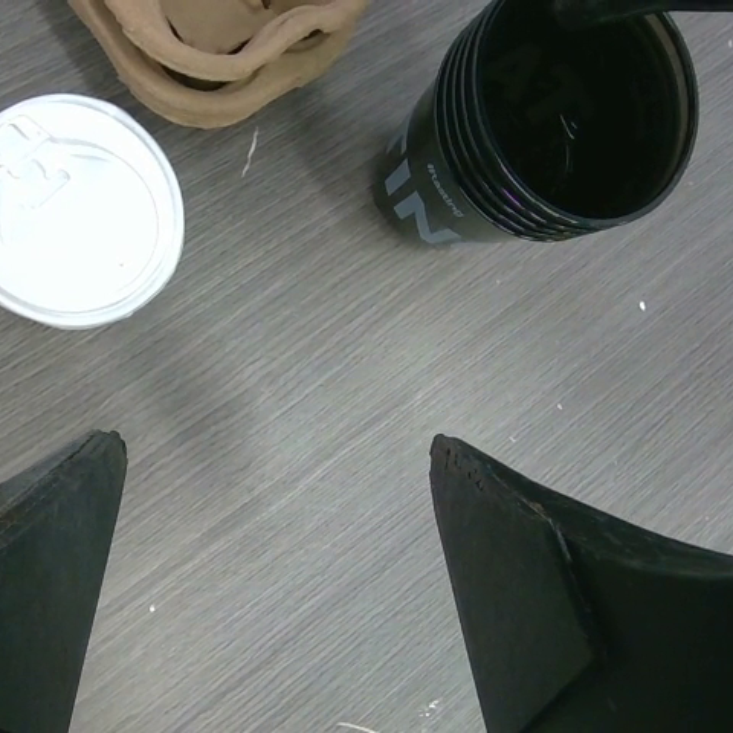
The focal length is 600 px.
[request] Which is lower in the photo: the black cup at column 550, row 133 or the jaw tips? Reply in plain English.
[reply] In the photo, the jaw tips appear lower than the black cup at column 550, row 133.
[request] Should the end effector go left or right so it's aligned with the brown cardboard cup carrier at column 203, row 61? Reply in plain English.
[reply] To bring the tool in line with the brown cardboard cup carrier at column 203, row 61, nudge it left.
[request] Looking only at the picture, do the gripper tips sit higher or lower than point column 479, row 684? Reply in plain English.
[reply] In the picture, the gripper tips appear higher than point column 479, row 684.
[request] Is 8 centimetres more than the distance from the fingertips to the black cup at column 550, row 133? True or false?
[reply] false
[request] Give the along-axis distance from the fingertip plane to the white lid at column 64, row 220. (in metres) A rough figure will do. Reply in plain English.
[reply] Along the gripper's pointing direction, the white lid at column 64, row 220 lies ahead of the fingertips by 0.11 metres.
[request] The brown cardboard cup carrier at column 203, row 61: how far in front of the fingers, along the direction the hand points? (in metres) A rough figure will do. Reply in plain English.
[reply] The along-axis distance from the fingertips to the brown cardboard cup carrier at column 203, row 61 works out to 0.13 metres.
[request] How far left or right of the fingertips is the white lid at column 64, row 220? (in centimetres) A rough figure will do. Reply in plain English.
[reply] The horizontal offset in the image from the tool tip to the white lid at column 64, row 220 is 8 centimetres left.
